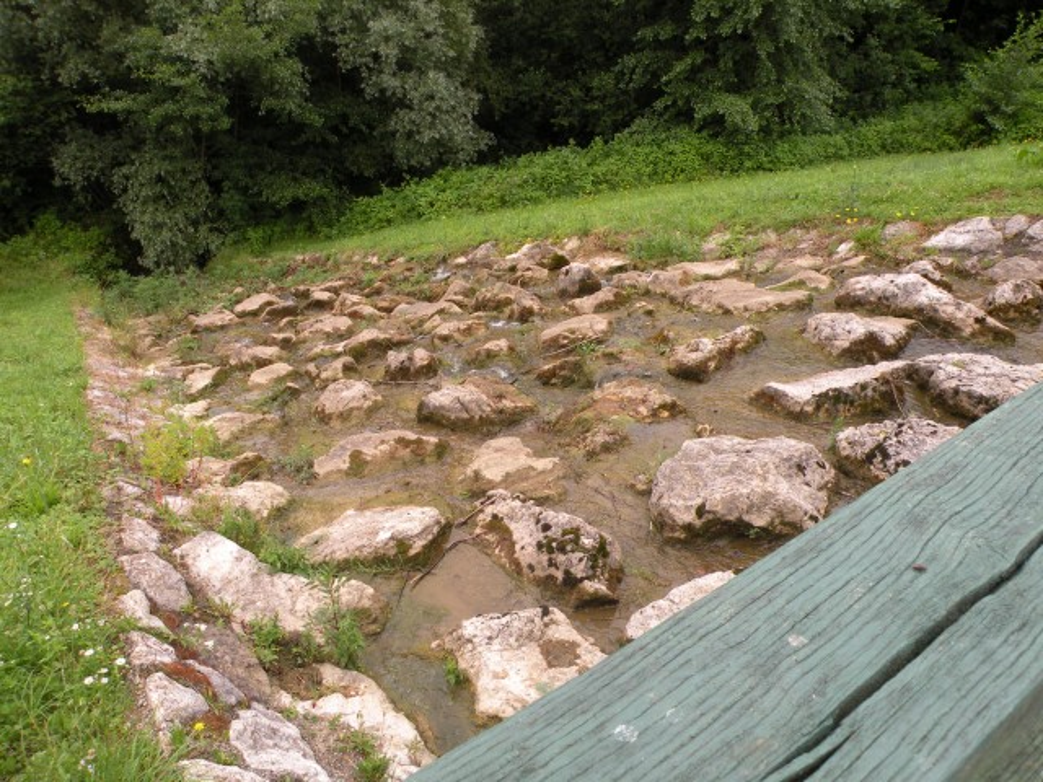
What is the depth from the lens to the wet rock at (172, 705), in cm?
206.8
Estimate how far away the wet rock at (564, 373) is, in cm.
530.1
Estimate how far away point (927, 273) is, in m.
5.56
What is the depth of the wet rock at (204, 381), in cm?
668.0
